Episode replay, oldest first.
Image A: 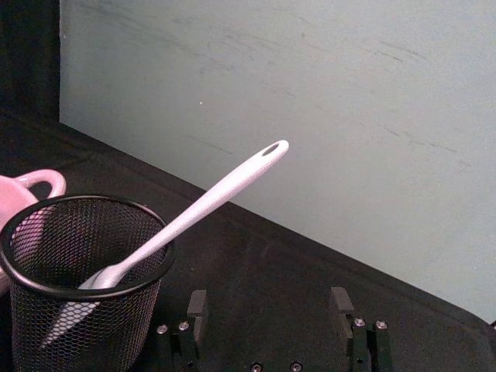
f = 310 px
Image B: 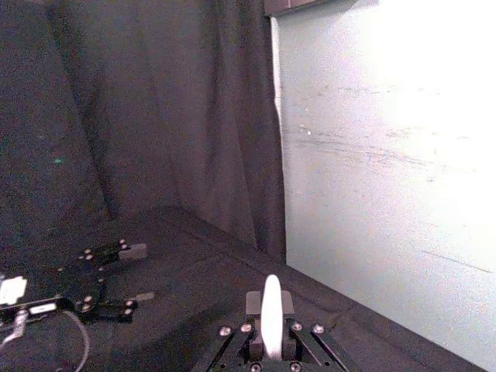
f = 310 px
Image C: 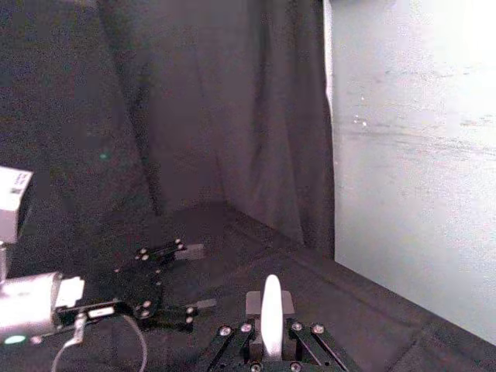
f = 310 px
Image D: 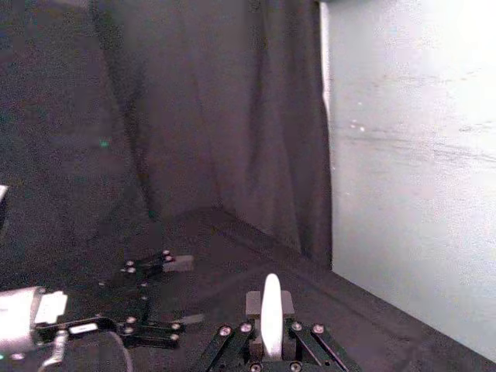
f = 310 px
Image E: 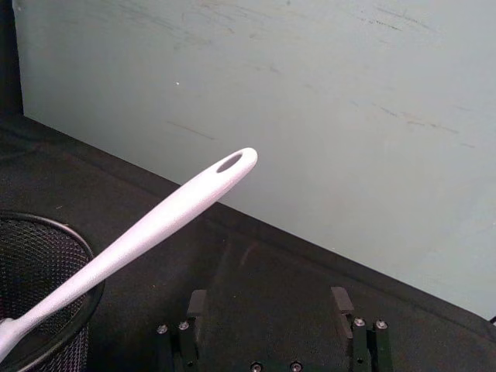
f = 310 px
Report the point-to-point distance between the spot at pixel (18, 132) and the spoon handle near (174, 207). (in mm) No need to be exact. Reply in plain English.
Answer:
The direct distance between the spot at pixel (18, 132) and the spoon handle near (174, 207) works out to 386 mm.
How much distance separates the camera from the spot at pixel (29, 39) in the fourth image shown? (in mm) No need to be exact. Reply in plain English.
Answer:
The depth of the spot at pixel (29, 39) in the fourth image shown is 572 mm.
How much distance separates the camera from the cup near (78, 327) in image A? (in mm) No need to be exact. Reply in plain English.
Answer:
The estimated depth of the cup near (78, 327) in image A from the camera is 170 mm.
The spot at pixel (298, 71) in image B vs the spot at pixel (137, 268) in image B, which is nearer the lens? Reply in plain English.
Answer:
From the camera's viewpoint, the closer of the spot at pixel (298, 71) in image B and the spot at pixel (137, 268) in image B is the spot at pixel (137, 268) in image B.
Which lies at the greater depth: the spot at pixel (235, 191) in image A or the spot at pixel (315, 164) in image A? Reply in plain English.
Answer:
Between the spot at pixel (235, 191) in image A and the spot at pixel (315, 164) in image A, the more distant from the lens is the spot at pixel (315, 164) in image A.
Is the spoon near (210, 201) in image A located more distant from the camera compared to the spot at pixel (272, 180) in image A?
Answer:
No
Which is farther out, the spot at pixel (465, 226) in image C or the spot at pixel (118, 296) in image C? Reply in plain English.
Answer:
Between the spot at pixel (465, 226) in image C and the spot at pixel (118, 296) in image C, the one lying at greater depth is the spot at pixel (465, 226) in image C.
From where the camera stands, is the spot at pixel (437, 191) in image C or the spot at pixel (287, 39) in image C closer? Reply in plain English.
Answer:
Measured from the camera, the closer of the spot at pixel (437, 191) in image C and the spot at pixel (287, 39) in image C is the spot at pixel (437, 191) in image C.
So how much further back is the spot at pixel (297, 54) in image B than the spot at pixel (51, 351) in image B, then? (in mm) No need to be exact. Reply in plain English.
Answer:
How much farther the spot at pixel (297, 54) in image B is than the spot at pixel (51, 351) in image B from the camera: 378 mm.
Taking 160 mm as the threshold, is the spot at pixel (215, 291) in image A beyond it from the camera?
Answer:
Yes
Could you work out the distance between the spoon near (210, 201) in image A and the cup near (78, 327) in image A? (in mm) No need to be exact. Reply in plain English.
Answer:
The cup near (78, 327) in image A lies at a distance from the spoon near (210, 201) in image A of about 102 mm.
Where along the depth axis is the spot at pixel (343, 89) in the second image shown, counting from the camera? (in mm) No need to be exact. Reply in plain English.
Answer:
The spot at pixel (343, 89) in the second image shown has a depth from the camera of 708 mm.
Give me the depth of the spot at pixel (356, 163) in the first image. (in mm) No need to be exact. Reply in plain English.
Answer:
The spot at pixel (356, 163) in the first image appears at a camera distance of 694 mm.
